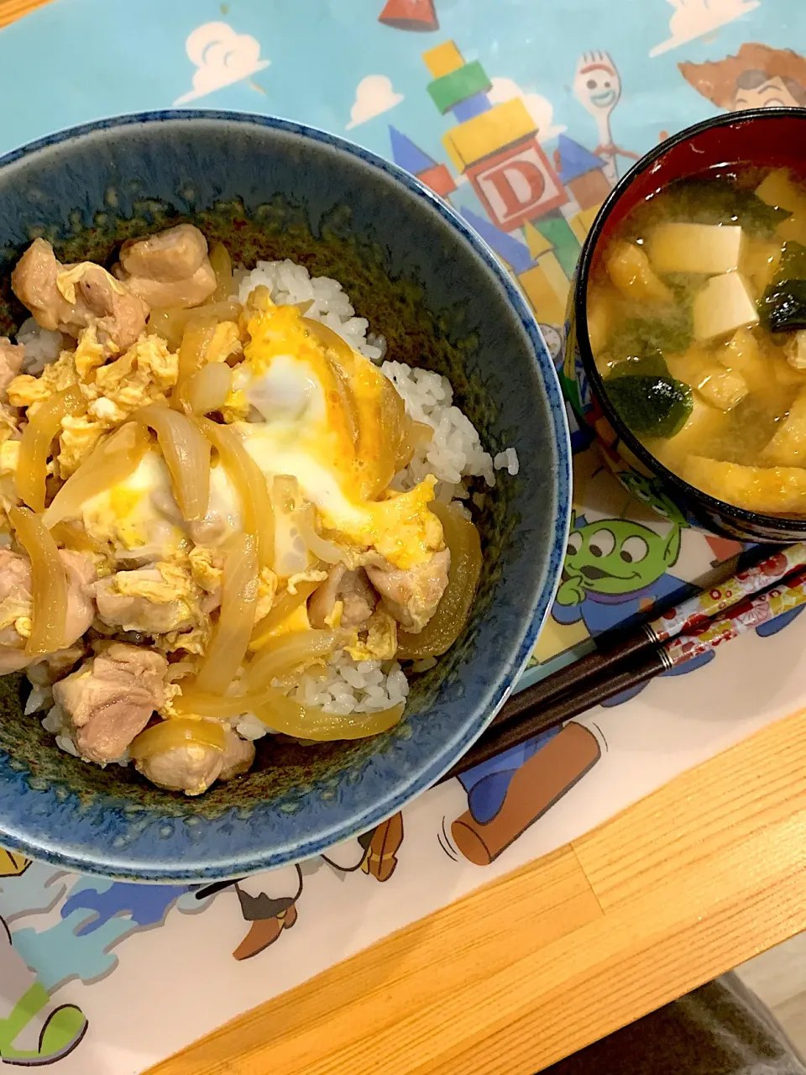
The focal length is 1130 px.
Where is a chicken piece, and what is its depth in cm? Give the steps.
Pixel: (79, 300)
Edges: (15, 265), (143, 331)
Span in the image = sqrt((143 - 15)^2 + (331 - 265)^2) = 144 px
Physical span ≈ 3.3 cm
Depth = focal length * physical span / span in the image = 1130 * 3.3 / 144 = 25.9 cm
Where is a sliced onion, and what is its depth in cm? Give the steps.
Pixel: (289, 714)
Edges: (175, 701), (392, 726)
Span in the image = sqrt((392 - 175)^2 + (726 - 701)^2) = 218 px
Physical span ≈ 5.2 cm
Depth = focal length * physical span / span in the image = 1130 * 5.2 / 218 = 27.0 cm
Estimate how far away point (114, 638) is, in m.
0.263
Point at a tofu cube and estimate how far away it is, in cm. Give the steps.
Pixel: (695, 248)
Edges: (648, 248), (740, 248)
Span in the image = 740 - 648 = 92 px
Physical span ≈ 2.4 cm
Depth = focal length * physical span / span in the image = 1130 * 2.4 / 92 = 29.5 cm
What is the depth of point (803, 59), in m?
0.325
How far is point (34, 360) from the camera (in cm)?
27.4
